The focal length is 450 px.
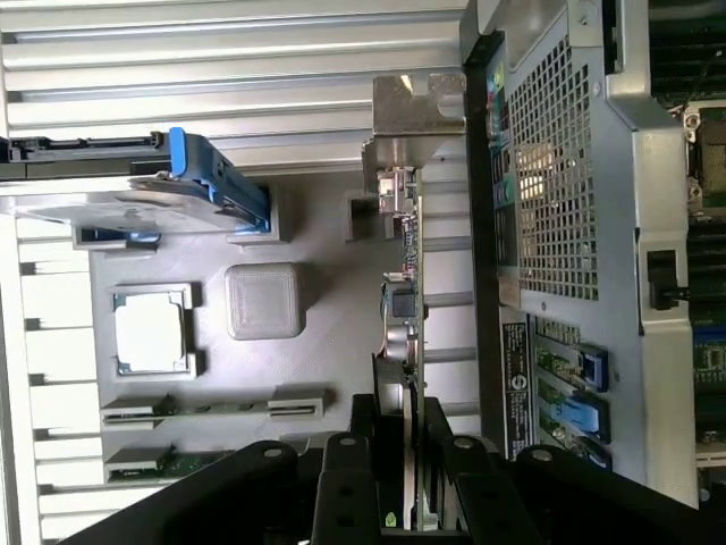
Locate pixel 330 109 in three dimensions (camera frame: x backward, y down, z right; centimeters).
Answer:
(-31.4, -11.9, -2.2)

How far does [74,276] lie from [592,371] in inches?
13.04

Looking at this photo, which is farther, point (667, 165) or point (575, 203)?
point (575, 203)

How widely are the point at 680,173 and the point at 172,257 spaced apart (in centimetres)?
29.2

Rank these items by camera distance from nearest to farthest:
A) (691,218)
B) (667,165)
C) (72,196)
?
(667,165) → (72,196) → (691,218)

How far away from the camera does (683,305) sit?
148 millimetres

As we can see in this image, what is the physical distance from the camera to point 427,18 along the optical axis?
1.017 feet

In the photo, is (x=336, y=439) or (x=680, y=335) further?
(x=680, y=335)

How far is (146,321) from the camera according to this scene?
30.1 cm

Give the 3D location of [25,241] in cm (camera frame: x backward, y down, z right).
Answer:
(-31.4, -2.6, -24.0)

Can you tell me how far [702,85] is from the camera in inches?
11.49

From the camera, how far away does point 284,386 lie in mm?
317

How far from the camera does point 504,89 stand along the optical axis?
0.268 m

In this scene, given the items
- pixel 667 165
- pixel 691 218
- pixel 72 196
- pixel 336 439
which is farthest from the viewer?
pixel 691 218

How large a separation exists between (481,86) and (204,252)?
0.724 feet

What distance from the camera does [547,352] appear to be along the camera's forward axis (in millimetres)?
284

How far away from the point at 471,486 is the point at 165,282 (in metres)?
0.280

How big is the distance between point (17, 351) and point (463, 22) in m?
0.388

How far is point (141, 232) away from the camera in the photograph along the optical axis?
0.978 ft

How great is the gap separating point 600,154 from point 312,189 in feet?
0.634

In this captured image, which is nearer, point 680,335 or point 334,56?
point 680,335

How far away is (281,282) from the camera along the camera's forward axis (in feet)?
0.570

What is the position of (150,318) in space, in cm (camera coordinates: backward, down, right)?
(-30.1, 2.8, -14.4)
